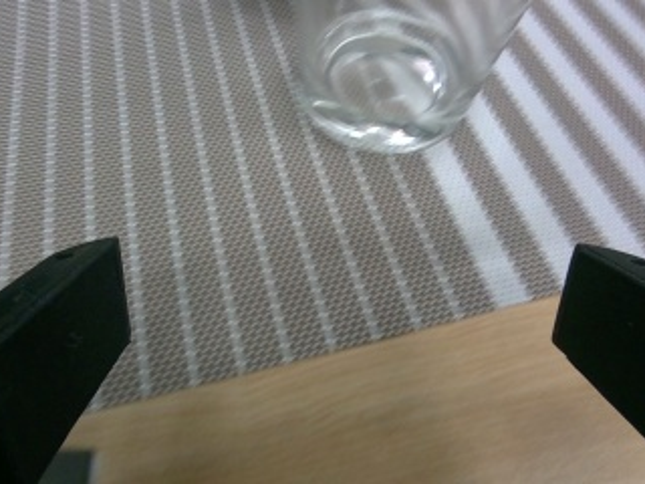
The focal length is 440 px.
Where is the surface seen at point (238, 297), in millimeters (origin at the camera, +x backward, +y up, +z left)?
(-128, -16, 25)

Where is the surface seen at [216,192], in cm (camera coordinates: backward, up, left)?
(-14.4, 1.6, 3.5)

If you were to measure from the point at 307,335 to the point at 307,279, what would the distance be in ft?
0.057

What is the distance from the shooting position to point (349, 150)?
0.157m

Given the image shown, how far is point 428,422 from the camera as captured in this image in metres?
0.115

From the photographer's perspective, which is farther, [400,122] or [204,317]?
[400,122]

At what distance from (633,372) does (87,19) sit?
8.66 inches

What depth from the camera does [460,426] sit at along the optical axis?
115 millimetres

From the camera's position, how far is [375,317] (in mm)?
127

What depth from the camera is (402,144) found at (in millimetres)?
159

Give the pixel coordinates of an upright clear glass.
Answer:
[398,69]

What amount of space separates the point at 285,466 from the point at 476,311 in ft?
0.226

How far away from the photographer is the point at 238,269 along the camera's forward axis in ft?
0.432

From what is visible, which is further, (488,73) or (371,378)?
(488,73)

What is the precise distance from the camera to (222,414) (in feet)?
0.368

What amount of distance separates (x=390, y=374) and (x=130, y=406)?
0.228 feet

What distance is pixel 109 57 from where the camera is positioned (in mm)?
172

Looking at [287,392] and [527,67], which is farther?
[527,67]
